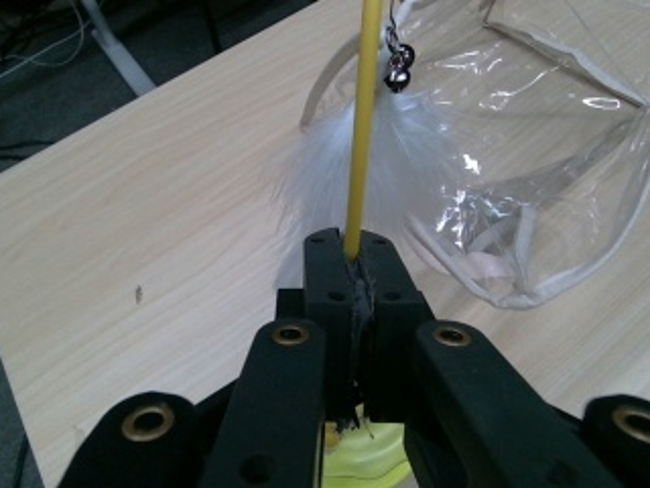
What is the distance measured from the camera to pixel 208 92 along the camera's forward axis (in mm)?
468

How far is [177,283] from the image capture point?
35.0cm

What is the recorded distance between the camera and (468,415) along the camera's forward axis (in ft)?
0.182

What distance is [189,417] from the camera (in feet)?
0.189

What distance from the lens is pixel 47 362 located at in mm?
323

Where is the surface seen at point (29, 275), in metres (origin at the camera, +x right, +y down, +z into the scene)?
(-0.252, 0.027, 0.364)

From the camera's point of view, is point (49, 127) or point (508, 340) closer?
point (508, 340)

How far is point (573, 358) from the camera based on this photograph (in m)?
0.302

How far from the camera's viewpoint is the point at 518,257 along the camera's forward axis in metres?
0.284

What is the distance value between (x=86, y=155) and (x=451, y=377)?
18.27 inches

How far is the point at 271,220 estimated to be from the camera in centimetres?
37.6

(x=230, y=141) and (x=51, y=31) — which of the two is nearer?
(x=230, y=141)

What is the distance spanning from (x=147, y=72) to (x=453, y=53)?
4.422 feet

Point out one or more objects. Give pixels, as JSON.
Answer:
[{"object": "thin yellow wire", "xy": [360, 123]}]

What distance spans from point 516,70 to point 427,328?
0.450m

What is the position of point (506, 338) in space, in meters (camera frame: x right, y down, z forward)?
(0.126, 0.066, 0.312)

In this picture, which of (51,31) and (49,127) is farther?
(51,31)

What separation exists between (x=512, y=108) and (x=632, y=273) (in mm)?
181
